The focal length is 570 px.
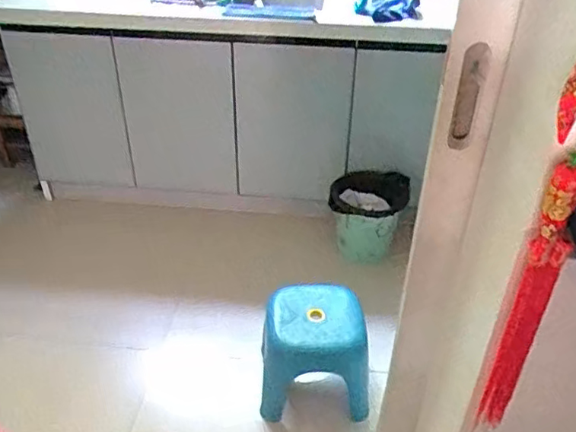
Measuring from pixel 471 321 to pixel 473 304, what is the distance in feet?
0.148

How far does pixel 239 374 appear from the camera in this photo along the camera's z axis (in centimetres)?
179.8

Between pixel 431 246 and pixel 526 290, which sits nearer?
pixel 526 290

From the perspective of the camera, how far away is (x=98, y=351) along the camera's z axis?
1.820 meters

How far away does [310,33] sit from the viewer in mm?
1628

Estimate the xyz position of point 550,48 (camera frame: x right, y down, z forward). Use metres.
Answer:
(0.330, -0.211, 0.715)

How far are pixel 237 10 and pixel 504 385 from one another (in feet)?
4.055

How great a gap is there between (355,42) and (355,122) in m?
0.378

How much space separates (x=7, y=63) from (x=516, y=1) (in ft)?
6.285

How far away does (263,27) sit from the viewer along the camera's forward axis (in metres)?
1.558

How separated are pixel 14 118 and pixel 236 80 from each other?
1.030m

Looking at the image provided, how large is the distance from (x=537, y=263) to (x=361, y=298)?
1.312m

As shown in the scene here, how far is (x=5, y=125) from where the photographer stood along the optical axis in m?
2.267

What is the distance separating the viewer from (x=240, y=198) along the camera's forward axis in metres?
2.121

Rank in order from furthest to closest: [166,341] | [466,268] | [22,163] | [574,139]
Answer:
[22,163] > [166,341] > [466,268] > [574,139]

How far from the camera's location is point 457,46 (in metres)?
0.794

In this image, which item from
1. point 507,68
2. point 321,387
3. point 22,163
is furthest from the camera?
point 22,163

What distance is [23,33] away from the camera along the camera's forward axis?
6.013 ft

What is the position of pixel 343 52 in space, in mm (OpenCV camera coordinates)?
(161, -474, 1651)

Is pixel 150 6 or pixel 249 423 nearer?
pixel 150 6

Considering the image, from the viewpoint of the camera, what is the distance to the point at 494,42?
78.3 cm

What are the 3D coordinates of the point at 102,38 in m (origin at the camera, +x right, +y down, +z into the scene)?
(-0.565, -0.541, 1.730)

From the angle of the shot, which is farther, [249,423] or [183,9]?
[249,423]
